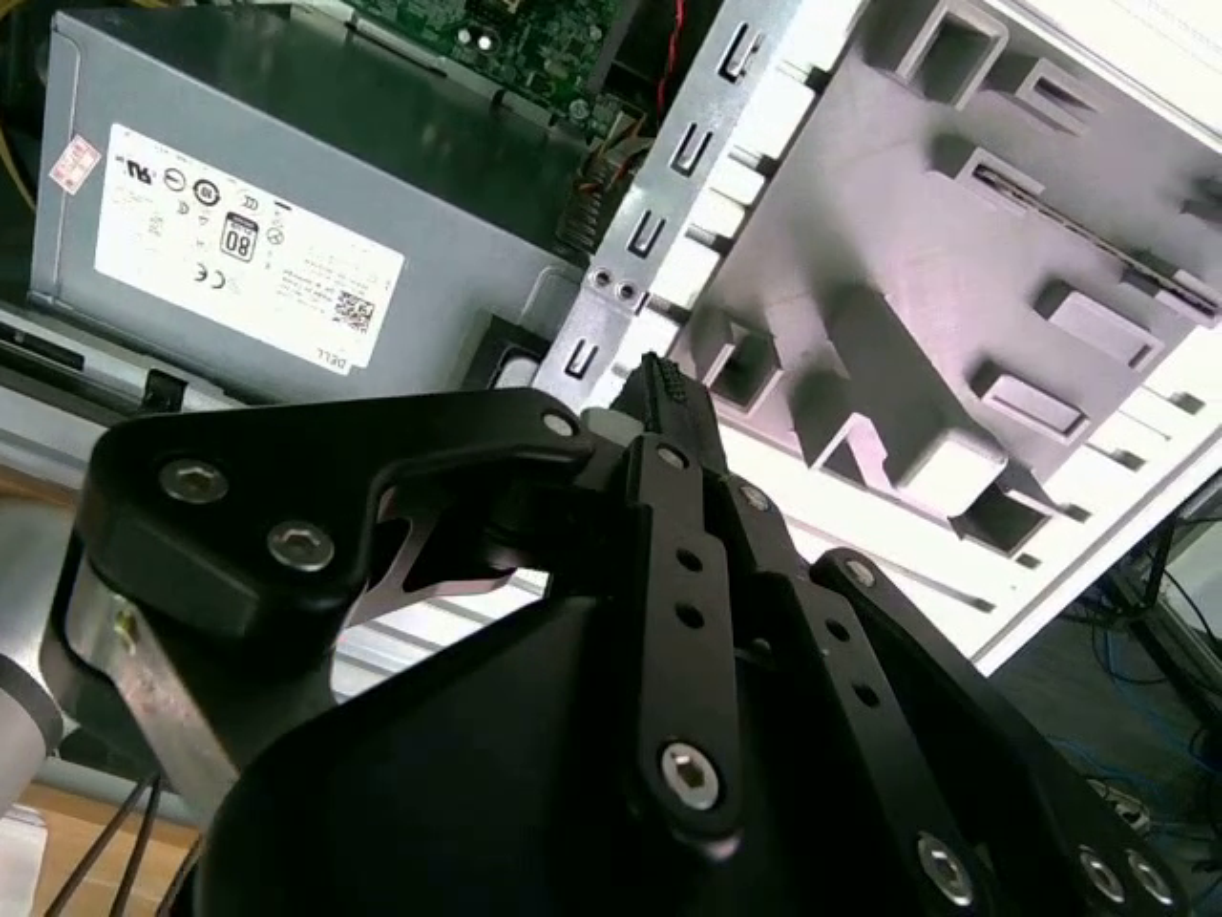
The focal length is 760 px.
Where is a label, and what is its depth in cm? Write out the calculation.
Position in the image: (210, 243)
Edges: (103, 195), (383, 317)
Size in pixels = sqrt((383 - 103)**2 + (317 - 195)**2) = 305 px
Real size ~ 7.7 cm
Depth = focal length * real size / size in pixels = 760 * 7.7 / 305 = 19.2 cm
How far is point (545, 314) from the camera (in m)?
0.208
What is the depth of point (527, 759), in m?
0.067
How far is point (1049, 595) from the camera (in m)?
0.461
